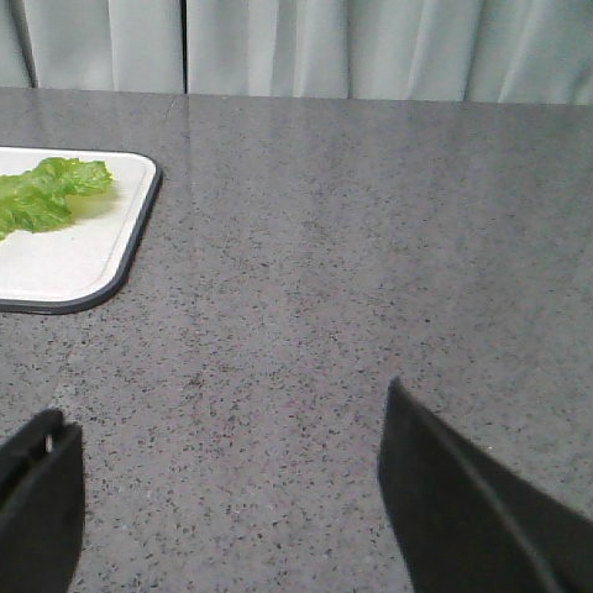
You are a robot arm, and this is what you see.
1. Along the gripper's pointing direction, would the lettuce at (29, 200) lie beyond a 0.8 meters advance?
no
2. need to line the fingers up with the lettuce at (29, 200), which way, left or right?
left
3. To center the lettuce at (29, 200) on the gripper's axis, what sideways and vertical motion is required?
0.163 meters to the left and 0.045 meters down
